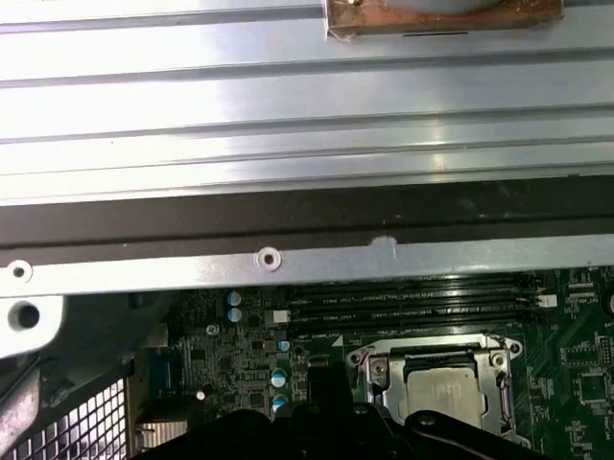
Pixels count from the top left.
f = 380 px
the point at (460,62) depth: 0.257 m
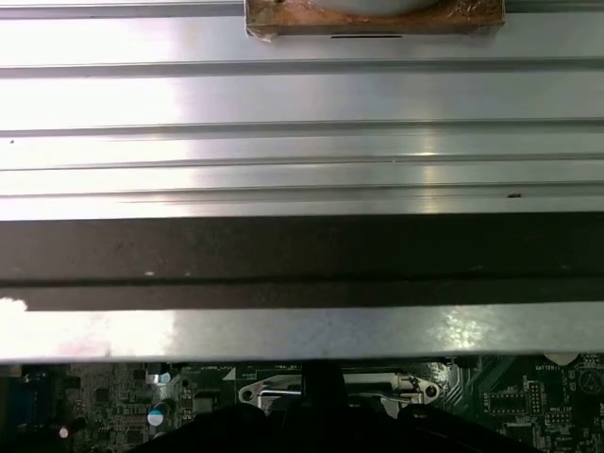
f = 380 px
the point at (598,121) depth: 0.234 m
